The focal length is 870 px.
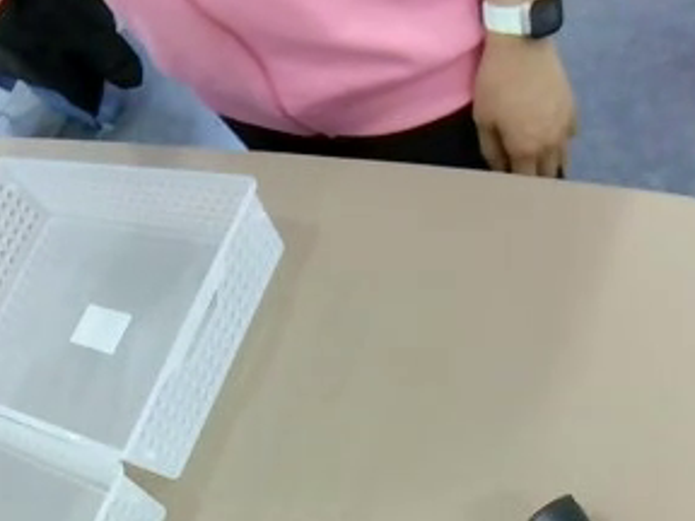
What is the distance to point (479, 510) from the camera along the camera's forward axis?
1.618 ft

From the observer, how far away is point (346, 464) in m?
0.540

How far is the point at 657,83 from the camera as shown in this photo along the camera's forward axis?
5.750ft

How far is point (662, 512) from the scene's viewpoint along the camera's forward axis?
1.489ft

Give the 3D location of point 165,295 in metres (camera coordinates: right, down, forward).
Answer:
(-0.141, 0.026, 0.670)

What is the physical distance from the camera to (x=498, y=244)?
58.5 centimetres

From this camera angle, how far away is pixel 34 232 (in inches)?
30.09

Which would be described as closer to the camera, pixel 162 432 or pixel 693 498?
pixel 693 498

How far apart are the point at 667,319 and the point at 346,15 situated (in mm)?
309

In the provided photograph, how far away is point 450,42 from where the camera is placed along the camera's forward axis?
662 millimetres

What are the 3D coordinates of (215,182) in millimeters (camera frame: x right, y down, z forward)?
(-92, -56, 614)

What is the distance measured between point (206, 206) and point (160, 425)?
17.9 cm

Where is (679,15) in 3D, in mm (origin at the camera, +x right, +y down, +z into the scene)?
(746, -553, 1822)

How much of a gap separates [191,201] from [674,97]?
53.70 inches

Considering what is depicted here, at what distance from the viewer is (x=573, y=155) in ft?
5.693

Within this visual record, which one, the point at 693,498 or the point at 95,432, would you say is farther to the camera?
the point at 95,432

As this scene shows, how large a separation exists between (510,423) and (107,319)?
338 millimetres

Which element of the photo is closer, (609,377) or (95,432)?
(609,377)

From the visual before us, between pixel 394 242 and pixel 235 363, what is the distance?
0.463 ft

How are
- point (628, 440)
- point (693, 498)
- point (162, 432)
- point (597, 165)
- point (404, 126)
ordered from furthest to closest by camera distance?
point (597, 165) > point (404, 126) > point (162, 432) > point (628, 440) > point (693, 498)

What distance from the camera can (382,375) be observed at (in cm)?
56.4

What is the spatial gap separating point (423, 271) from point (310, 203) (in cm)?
11.7

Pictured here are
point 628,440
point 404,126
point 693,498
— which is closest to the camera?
point 693,498
